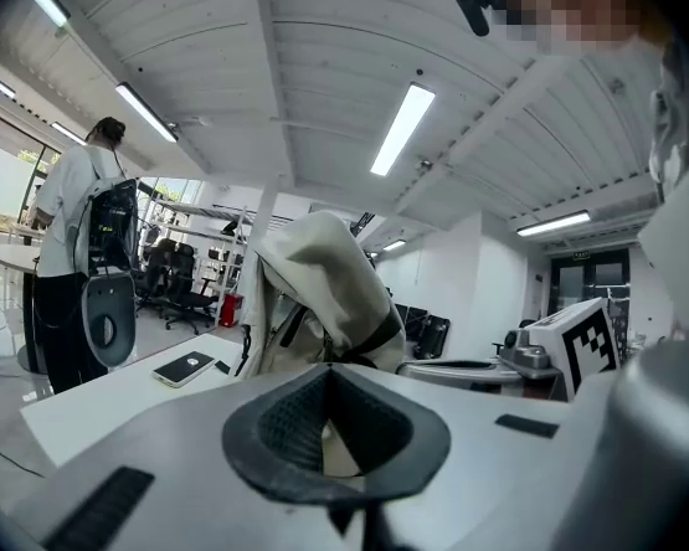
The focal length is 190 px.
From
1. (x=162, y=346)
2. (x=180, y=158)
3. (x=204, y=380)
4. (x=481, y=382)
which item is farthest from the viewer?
(x=180, y=158)

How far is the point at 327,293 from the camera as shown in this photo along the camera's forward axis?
219 millimetres

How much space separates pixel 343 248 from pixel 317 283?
0.174 ft

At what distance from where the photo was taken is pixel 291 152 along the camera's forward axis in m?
2.38

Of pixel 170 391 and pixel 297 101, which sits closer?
pixel 170 391

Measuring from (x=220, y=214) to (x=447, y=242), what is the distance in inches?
168.04

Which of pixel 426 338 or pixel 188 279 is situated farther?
pixel 426 338

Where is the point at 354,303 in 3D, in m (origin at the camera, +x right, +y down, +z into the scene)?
(0.012, 0.034, 0.227)

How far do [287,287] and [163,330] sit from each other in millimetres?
2643

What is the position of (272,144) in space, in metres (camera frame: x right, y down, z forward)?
(-1.023, -1.940, 2.307)

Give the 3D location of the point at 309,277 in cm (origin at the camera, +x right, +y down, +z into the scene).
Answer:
(-4.1, 0.2, 21.9)

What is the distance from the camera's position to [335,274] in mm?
231

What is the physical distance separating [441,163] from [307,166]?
6.736 feet

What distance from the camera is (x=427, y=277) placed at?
13.207ft

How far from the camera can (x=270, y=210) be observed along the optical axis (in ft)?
10.34

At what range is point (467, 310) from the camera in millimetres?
2815

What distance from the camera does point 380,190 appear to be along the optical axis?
320.6 cm

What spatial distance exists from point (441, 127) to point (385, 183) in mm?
1406

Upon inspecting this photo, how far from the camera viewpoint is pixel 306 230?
0.25 metres

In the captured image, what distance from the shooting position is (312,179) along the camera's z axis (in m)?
3.21

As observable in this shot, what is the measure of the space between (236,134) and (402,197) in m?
2.91

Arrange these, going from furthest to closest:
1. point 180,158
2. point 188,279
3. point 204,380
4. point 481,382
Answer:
point 180,158 > point 188,279 > point 204,380 > point 481,382

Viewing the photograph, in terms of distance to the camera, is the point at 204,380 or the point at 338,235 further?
the point at 204,380
